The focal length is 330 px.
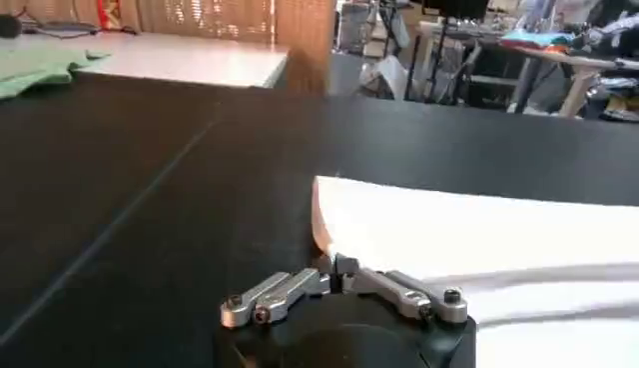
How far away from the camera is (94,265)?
213 millimetres

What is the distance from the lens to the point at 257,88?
56.2cm

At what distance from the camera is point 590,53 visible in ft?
5.067

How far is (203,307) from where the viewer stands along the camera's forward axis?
7.57 inches

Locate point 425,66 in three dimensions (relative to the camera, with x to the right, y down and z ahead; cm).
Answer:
(109.1, -117.9, 329.1)

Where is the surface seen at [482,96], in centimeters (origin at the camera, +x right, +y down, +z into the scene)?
(191.1, -101.1, 378.0)

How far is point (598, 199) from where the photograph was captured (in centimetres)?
33.5

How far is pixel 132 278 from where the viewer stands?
0.206 m

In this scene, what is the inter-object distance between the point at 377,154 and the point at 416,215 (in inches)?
4.81

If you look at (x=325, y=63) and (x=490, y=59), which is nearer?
(x=325, y=63)

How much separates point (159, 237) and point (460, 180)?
0.292 meters

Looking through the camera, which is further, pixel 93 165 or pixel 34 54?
pixel 34 54

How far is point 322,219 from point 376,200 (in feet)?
0.192

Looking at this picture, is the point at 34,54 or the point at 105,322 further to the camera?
the point at 34,54

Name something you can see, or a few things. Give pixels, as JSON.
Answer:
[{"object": "T-shirt", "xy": [480, 240]}]

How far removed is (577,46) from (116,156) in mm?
2081

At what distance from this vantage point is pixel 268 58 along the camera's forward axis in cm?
81.6

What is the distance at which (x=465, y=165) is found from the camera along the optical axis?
1.245ft
